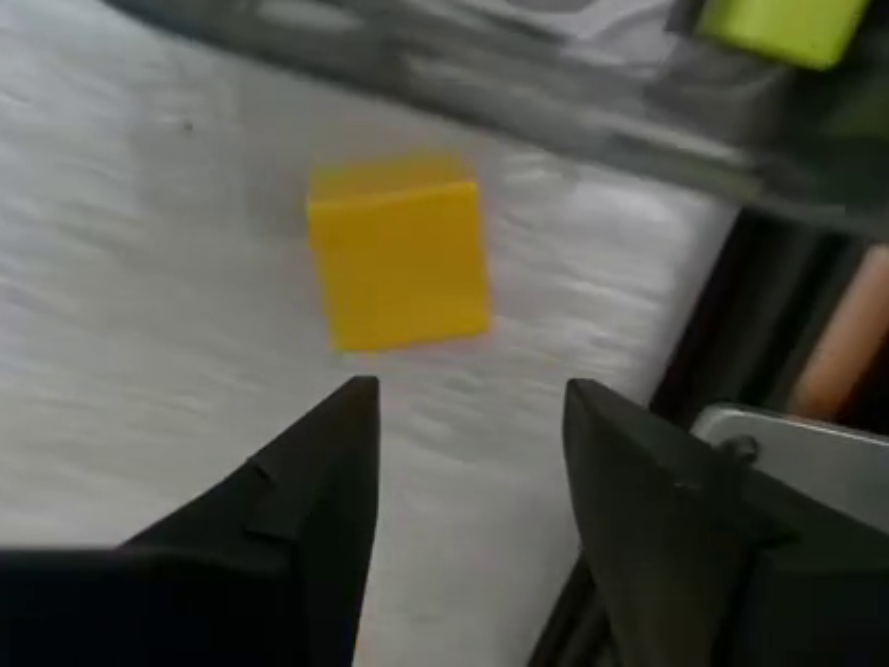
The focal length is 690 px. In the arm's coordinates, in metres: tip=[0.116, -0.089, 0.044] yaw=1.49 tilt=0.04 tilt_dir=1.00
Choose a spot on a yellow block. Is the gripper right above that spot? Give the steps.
Yellow block: at (394, 208)
Going straight down, the gripper lands at: (462, 341)
Gap right in the picture: about -0.013 m
Gap up in the picture: about 0.026 m
Picture right, in the arm's axes = (cos(yaw), sin(yaw)) = (cos(1.49), sin(1.49)) = (0.081, 0.997)
Picture up, in the arm's axes = (-sin(yaw), cos(yaw)) = (-0.997, 0.081)
Move = gap right * picture right + gap up * picture up = -0.013 * (0.081, 0.997) + 0.026 * (-0.997, 0.081) = (-0.027, -0.011) m
New position = tip + move = (0.116, -0.089) + (-0.027, -0.011) = (0.089, -0.100) m
Length of the move = sqrt((-0.027)^2 + (-0.011)^2) = 0.029 m
Lined up (within 0.02 m)? 0.029 >= 0.02, so no
